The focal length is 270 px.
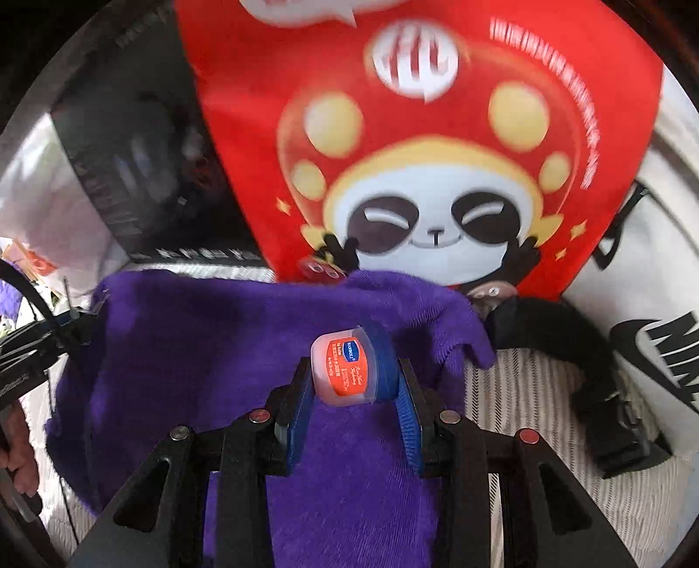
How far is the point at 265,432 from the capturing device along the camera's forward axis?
6.8cm

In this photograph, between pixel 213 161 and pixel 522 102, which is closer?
pixel 522 102

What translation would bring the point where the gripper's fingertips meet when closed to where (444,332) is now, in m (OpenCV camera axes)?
(0.045, -0.018, 0.005)

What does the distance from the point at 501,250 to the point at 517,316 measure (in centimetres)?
4.7

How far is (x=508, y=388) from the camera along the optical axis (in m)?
0.149

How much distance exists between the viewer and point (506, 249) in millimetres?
135

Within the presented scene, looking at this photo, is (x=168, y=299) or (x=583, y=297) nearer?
(x=583, y=297)

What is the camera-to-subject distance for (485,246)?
0.136 meters

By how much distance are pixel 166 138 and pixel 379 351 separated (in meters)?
0.182

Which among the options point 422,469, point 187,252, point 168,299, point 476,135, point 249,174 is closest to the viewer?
point 422,469

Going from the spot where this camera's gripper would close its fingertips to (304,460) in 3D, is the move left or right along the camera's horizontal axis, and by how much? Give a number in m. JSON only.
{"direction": "left", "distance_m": 0.030}

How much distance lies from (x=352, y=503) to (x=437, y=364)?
92mm

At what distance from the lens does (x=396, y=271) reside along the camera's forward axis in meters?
0.157

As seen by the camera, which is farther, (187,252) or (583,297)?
(187,252)

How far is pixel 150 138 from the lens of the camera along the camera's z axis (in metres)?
0.116

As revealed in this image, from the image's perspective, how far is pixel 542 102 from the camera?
0.067 metres

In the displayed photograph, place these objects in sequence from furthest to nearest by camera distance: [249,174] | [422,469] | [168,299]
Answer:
1. [168,299]
2. [249,174]
3. [422,469]

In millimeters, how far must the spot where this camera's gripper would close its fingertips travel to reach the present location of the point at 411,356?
39

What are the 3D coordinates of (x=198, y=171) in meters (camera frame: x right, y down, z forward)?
(-0.104, -0.083, 0.141)

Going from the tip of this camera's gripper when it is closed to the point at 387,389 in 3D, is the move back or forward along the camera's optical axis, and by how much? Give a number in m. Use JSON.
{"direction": "back", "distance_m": 0.023}

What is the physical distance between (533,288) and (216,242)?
246 mm

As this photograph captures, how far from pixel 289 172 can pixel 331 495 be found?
17.4 cm

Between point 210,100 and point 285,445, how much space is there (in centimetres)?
14.8

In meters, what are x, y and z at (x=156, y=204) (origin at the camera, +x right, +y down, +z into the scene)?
(-0.165, -0.076, 0.168)

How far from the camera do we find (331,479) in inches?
4.91

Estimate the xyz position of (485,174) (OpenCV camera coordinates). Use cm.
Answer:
(5.8, -5.5, 10.2)

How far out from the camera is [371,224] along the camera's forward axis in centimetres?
13.6
